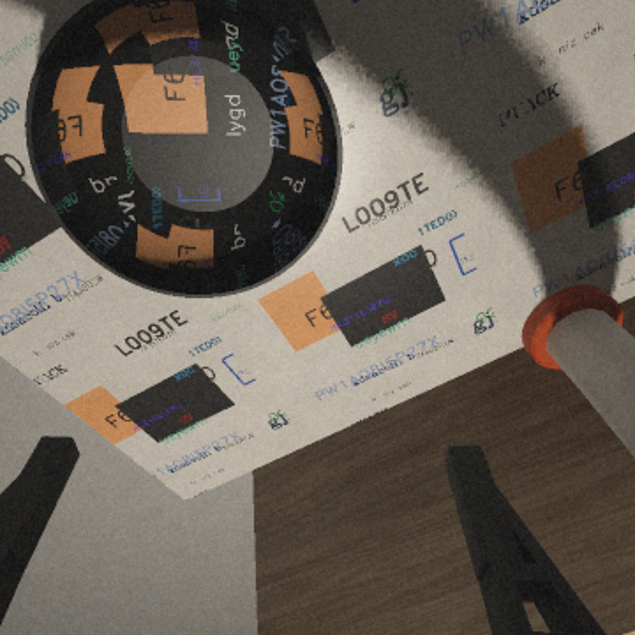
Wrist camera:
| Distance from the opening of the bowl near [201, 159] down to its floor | 65 mm |
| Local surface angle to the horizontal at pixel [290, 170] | 46° |
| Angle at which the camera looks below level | 55° |
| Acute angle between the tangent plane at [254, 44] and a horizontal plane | 53° |
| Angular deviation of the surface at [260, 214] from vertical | 44° |
